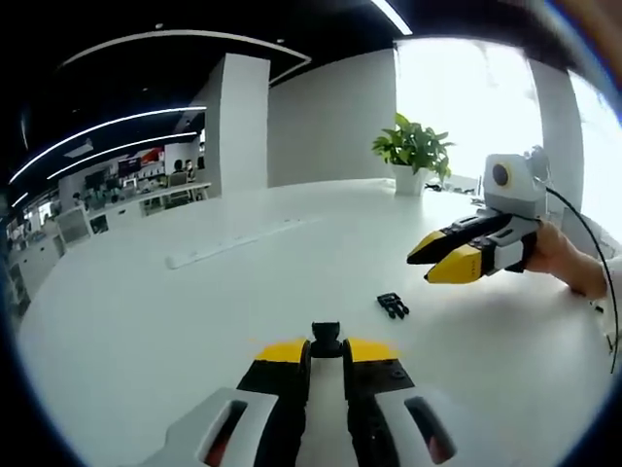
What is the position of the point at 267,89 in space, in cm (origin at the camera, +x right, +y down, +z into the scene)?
(-74.5, -222.5, 223.8)

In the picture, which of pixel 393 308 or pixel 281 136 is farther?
pixel 281 136

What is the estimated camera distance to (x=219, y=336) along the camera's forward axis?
0.463 ft

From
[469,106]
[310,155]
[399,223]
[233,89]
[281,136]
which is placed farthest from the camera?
[281,136]

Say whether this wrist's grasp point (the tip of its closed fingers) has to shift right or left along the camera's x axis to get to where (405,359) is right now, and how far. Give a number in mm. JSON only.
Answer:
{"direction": "right", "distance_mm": 64}

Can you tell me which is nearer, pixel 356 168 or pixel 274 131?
pixel 356 168

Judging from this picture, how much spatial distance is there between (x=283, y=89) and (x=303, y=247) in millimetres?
3671

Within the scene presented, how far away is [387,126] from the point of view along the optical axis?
1.979 meters

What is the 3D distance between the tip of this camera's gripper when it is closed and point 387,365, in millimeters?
58

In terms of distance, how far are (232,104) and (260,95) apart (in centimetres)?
44.7

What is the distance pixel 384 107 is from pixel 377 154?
1.633m

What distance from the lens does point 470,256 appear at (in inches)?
5.04

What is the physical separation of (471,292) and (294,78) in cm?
367.7

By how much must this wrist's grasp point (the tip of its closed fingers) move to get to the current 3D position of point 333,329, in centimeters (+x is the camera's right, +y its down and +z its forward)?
(1.2, 0.4, 0.2)

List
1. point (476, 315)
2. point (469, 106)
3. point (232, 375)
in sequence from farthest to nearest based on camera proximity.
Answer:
point (469, 106) → point (476, 315) → point (232, 375)

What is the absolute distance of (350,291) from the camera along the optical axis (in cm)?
20.3

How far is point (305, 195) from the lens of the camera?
72.9cm

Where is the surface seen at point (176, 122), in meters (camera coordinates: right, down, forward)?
(-3.454, -2.961, 3.364)

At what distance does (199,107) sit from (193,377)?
5001mm

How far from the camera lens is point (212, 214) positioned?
0.508m

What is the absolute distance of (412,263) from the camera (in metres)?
0.186

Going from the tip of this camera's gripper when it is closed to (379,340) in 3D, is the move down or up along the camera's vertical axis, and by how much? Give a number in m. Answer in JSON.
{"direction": "down", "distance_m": 0.022}

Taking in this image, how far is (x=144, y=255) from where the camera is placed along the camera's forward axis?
27.1 cm

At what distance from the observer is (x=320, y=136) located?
2619 mm

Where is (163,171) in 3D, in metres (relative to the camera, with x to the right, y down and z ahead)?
(-3.832, -1.805, 3.723)

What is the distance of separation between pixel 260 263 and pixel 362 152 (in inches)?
95.22
